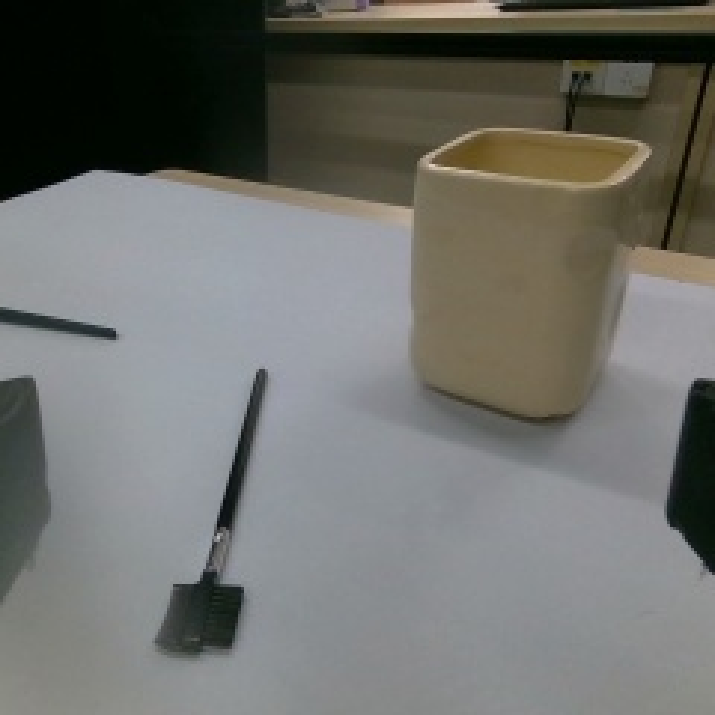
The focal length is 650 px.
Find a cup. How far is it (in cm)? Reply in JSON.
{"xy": [528, 201], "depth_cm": 24.0}
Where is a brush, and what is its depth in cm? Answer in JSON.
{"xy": [204, 609], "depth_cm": 21.3}
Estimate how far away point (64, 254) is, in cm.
50.6
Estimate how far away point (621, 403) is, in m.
0.300
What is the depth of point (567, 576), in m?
0.218
